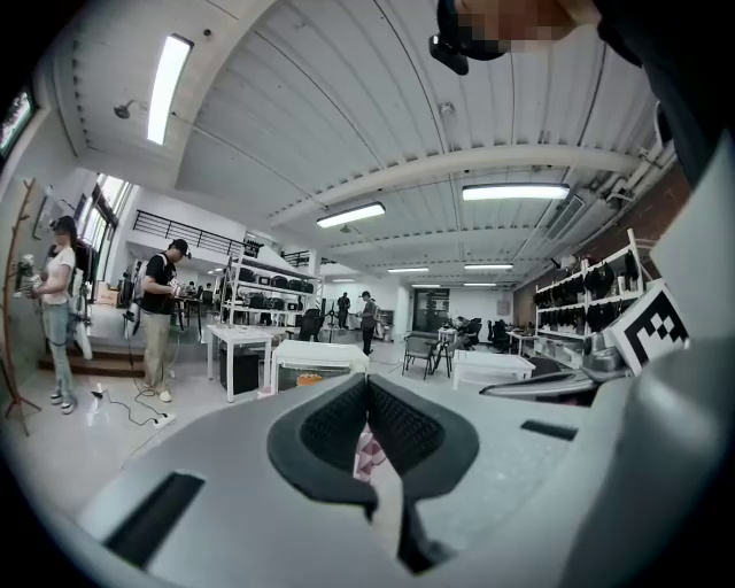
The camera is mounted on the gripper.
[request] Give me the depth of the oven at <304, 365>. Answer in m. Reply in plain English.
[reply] The oven at <304, 365> sits 0.70 meters from the camera.
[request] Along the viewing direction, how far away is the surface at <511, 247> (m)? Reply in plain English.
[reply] The picture puts the surface at <511, 247> at a depth of 3.31 meters.
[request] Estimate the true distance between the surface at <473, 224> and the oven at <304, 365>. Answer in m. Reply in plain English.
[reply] Measured in 3D, the distance from the surface at <473, 224> to the oven at <304, 365> is 3.47 meters.
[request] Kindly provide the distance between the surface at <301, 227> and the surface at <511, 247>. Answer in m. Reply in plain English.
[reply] The surface at <511, 247> lies at a distance from the surface at <301, 227> of about 4.95 meters.
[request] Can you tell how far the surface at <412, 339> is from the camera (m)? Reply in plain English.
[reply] Along the camera's viewing axis, the surface at <412, 339> is 3.11 meters out.
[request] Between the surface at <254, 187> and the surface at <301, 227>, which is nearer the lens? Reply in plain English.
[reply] When the surface at <301, 227> and the surface at <254, 187> are compared by distance to the camera, the closer is the surface at <254, 187>.
